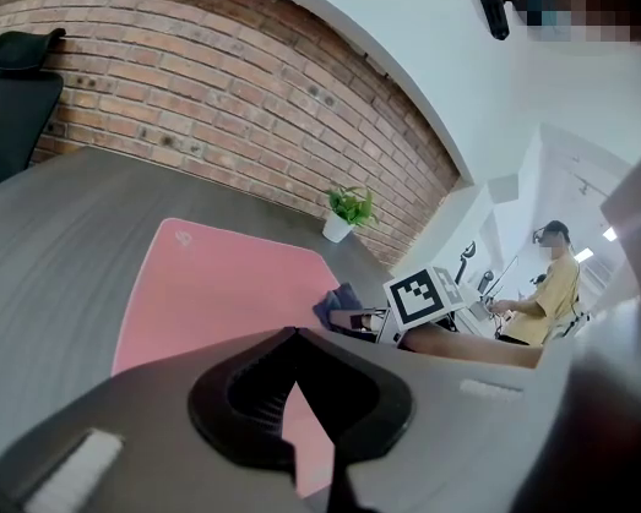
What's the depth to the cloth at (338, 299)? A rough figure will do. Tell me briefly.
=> The cloth at (338, 299) is at a depth of 34cm.
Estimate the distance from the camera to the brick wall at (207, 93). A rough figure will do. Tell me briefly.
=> The brick wall at (207, 93) is at a depth of 38cm.
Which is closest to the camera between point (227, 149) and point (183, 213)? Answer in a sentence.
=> Of point (183, 213) and point (227, 149), the one nearer the lens is point (183, 213).
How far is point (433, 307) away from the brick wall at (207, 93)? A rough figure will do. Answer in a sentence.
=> Measured point to point, point (433, 307) and the brick wall at (207, 93) are 75cm apart.
